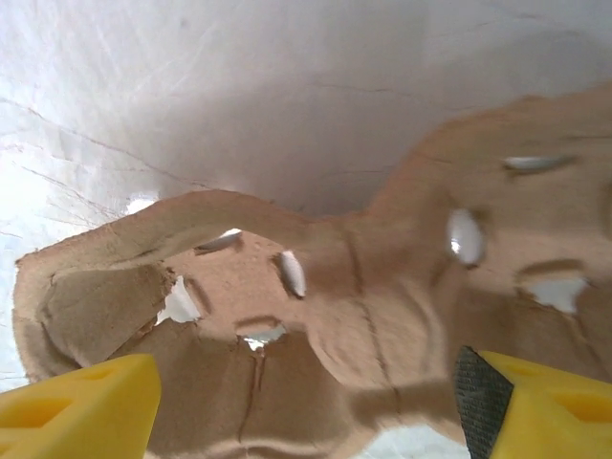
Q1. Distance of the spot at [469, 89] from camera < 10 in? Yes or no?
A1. yes

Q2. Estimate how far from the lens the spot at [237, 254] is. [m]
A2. roughly 0.144 m

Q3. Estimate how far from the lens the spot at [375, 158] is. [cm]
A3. roughly 11.9 cm

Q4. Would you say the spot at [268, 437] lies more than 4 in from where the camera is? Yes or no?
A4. yes

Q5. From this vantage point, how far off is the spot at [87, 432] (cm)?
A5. roughly 6.1 cm

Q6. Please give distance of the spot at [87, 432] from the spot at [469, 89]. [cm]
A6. roughly 11.9 cm

